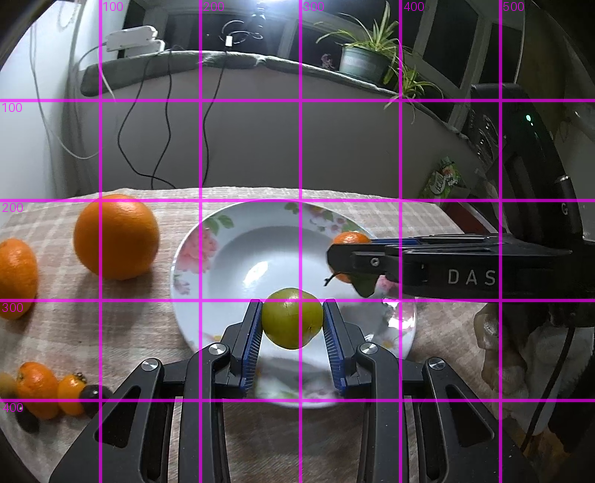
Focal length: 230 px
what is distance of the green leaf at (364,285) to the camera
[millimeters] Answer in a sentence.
Measured from the camera, the green leaf at (364,285) is 155mm away.

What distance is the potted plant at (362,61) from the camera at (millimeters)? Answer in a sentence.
The range from the camera to the potted plant at (362,61) is 462mm.

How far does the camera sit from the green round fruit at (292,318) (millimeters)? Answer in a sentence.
Measured from the camera, the green round fruit at (292,318) is 105mm away.

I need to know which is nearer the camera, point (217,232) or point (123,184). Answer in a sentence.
Comparing point (217,232) with point (123,184), the nearer to the camera is point (217,232).

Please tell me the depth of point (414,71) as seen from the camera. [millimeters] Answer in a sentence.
Relative to the camera, point (414,71) sits at a depth of 371mm.

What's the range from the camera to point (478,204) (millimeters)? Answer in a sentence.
The photo places point (478,204) at a depth of 818mm.

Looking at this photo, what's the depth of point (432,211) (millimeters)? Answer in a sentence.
Point (432,211) has a depth from the camera of 392mm.

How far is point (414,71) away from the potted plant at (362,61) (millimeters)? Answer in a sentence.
Going straight from point (414,71) to the potted plant at (362,61) covers 167mm.

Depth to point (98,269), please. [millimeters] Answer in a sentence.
The camera's distance to point (98,269) comes out to 121mm.

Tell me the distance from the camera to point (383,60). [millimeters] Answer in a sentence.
In camera coordinates, point (383,60) has a depth of 450mm.

